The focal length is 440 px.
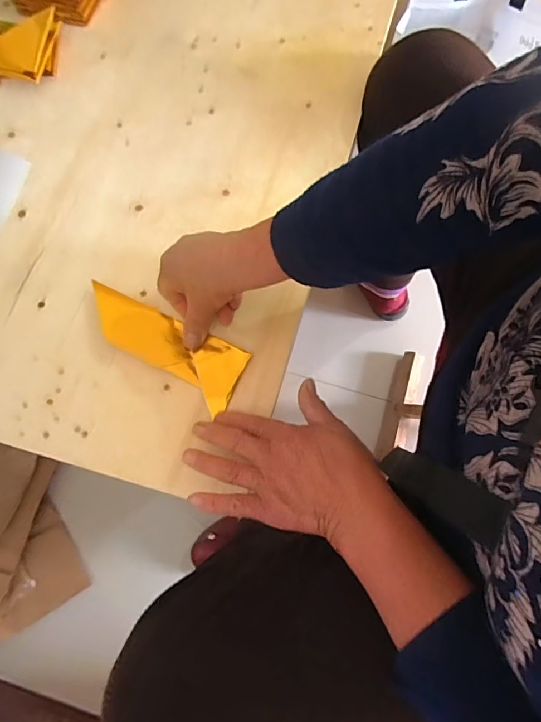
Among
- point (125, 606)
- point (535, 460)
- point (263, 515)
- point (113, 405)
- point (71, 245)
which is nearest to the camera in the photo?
point (535, 460)

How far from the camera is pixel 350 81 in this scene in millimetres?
488

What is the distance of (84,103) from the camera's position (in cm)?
51.6

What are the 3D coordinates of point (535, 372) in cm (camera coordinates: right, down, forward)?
(16.4, 0.7, 25.7)

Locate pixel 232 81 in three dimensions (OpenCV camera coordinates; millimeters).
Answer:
(-41, -323, 498)

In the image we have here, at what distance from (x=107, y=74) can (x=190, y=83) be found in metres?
0.102

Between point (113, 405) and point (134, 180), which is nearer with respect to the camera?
point (113, 405)

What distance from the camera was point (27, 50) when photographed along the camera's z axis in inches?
20.22

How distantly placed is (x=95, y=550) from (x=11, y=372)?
1.566 feet

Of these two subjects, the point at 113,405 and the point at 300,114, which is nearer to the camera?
the point at 113,405

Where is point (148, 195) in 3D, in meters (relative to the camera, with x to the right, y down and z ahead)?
(-0.126, -0.177, 0.476)

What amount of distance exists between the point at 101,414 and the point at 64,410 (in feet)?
0.118

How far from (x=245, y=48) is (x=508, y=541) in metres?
0.568

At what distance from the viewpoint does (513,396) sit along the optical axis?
0.261 meters

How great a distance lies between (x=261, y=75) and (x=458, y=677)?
1.949 ft

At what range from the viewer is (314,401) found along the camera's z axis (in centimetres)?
37.5

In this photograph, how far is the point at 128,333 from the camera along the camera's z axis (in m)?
0.435

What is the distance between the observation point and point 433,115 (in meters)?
0.229

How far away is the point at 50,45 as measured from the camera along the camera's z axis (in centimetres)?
52.2

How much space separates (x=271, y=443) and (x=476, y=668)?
0.206 meters

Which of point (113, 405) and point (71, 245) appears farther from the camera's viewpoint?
point (71, 245)

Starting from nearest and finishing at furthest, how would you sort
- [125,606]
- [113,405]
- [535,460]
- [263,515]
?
[535,460], [263,515], [113,405], [125,606]

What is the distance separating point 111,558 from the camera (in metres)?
0.797
